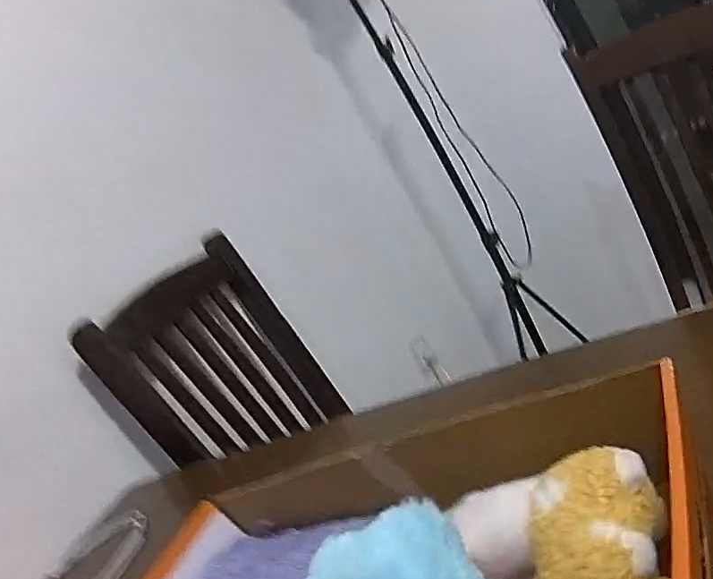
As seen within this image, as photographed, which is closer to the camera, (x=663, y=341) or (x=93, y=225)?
(x=663, y=341)

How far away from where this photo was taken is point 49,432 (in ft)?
2.75

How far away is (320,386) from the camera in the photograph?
1215 mm

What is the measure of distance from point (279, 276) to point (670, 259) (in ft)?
2.46

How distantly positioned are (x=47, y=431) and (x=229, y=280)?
0.44 meters

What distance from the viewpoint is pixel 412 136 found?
185.4cm

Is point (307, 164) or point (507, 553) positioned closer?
point (507, 553)

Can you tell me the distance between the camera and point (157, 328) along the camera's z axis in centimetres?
99.0

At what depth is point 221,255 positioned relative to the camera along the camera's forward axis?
1.18 meters

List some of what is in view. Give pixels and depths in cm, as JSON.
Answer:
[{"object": "box", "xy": [675, 486], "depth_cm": 20.6}, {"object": "light stand", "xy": [423, 102], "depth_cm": 173.8}]

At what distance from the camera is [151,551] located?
0.62m

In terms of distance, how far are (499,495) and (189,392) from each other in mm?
761

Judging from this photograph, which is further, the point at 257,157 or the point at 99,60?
the point at 257,157

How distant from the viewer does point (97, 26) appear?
1178 mm

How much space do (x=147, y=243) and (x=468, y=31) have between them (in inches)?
41.27

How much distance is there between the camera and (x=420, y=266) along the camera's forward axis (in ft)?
6.06

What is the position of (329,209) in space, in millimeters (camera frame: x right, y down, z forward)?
(-65, -192, 1590)

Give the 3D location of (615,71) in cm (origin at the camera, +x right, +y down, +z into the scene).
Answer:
(39.9, -37.2, 98.2)
